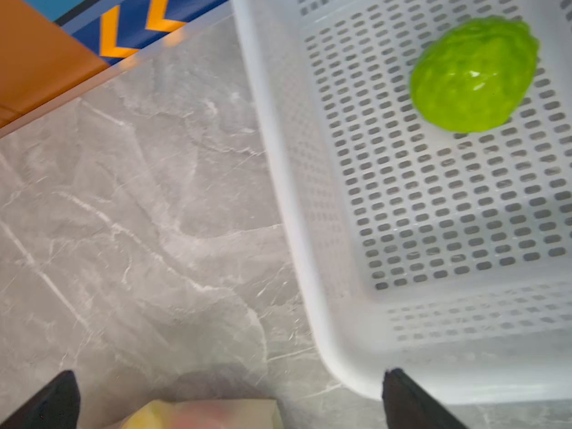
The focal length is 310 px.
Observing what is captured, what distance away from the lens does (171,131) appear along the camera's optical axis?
37.2 centimetres

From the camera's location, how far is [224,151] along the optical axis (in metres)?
0.354

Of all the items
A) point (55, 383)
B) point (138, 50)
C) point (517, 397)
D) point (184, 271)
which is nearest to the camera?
point (55, 383)

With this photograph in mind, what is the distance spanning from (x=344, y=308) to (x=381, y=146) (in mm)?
153

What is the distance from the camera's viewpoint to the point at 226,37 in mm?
366

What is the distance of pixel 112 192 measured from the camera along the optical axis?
1.259 ft

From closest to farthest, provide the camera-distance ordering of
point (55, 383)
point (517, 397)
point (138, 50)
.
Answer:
1. point (55, 383)
2. point (517, 397)
3. point (138, 50)

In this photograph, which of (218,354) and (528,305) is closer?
(528,305)

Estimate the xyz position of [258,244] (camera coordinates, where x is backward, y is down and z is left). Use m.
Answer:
(-0.336, 0.031, 0.032)

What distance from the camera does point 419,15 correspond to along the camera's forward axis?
0.316 meters

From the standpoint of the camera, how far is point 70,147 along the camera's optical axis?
40.7cm

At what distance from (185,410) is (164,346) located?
0.076 meters

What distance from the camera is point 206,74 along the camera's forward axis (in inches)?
14.48

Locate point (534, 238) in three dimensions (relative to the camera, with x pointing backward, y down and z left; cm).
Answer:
(-28.3, 1.8, -19.2)

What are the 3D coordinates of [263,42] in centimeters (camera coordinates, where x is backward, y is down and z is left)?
(-24.9, -13.2, 2.0)

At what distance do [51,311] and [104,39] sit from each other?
1.217ft

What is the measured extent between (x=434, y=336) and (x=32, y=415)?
0.235m

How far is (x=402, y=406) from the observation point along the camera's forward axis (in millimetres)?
92

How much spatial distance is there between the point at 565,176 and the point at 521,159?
0.099 feet

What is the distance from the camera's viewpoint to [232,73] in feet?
1.182

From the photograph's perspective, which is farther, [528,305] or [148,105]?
[148,105]

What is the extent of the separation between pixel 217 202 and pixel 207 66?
16.2 cm
